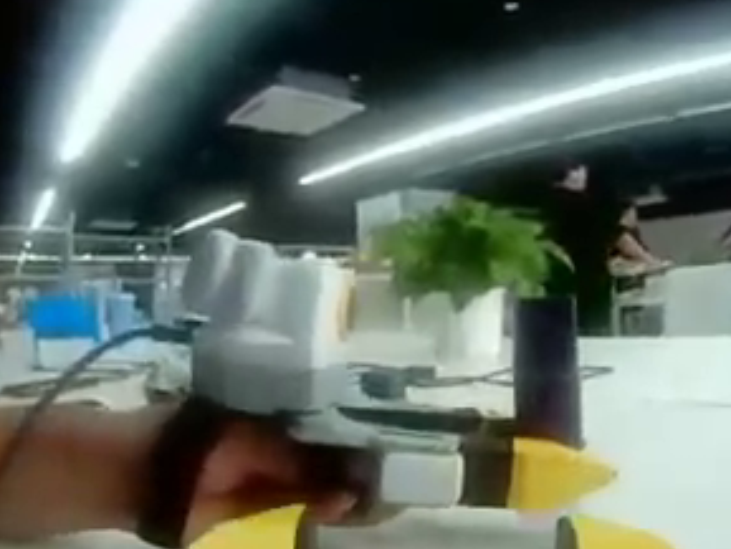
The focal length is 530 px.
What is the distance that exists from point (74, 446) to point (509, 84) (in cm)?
429.5

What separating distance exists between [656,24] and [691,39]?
374 millimetres

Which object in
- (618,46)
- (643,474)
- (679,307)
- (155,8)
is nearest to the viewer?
(643,474)

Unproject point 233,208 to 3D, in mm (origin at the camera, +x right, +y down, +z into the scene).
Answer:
(-1415, -686, 5587)

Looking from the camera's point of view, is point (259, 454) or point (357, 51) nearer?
point (259, 454)

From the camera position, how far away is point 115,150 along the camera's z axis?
474.7 centimetres

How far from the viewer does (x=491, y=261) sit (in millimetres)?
959

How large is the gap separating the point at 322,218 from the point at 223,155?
1398mm

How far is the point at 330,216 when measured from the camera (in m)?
6.000

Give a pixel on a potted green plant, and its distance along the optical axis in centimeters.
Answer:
(469, 259), 96.7 centimeters

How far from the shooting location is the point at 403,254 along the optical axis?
1.012 meters

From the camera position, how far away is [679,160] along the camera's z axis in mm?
4622

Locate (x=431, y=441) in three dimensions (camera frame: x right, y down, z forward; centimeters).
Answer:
(2.5, 6.6, 20.5)

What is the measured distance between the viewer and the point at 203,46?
3.329 metres

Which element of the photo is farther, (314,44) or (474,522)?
(314,44)

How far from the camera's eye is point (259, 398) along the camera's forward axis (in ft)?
0.708

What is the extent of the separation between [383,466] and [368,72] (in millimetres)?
3976

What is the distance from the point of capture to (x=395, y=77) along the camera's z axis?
12.877 ft
